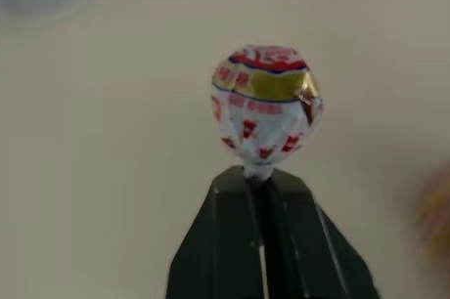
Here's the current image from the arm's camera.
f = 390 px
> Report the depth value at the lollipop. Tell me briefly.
83 mm.
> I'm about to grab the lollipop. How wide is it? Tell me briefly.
Approximately 25 mm.
